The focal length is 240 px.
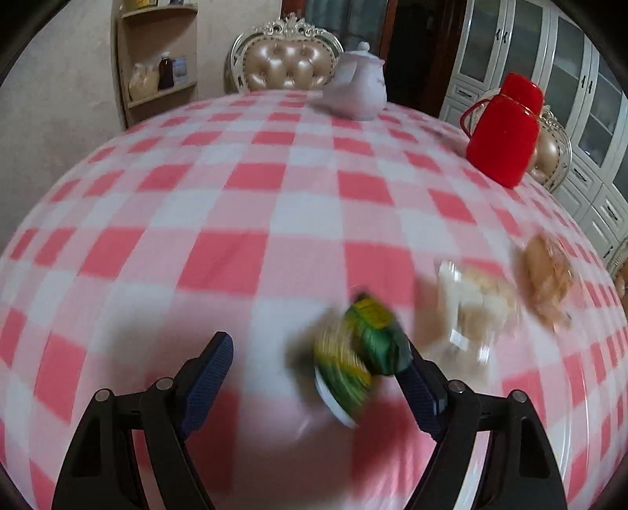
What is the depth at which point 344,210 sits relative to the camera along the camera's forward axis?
20.0cm

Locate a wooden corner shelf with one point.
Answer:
(156, 51)

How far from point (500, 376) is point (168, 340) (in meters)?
0.211

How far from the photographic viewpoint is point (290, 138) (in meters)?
0.294

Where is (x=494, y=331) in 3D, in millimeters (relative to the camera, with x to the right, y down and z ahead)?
(107, 35, 107)

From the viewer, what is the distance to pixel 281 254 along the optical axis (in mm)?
162

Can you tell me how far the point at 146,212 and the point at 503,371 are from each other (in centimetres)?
31.4

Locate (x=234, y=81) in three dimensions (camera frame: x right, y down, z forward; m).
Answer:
(-0.324, -0.813, 0.760)

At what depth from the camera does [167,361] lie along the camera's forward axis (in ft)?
0.353

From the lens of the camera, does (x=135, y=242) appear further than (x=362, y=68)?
No

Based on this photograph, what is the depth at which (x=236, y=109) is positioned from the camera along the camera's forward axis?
38.7 cm

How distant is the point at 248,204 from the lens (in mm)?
193

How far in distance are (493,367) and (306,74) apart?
1.176 meters

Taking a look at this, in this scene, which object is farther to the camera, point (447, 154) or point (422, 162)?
point (447, 154)

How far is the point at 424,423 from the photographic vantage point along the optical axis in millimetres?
67

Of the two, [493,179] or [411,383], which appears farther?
[493,179]

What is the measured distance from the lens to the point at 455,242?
7.59 inches

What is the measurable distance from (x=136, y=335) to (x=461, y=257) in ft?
0.820
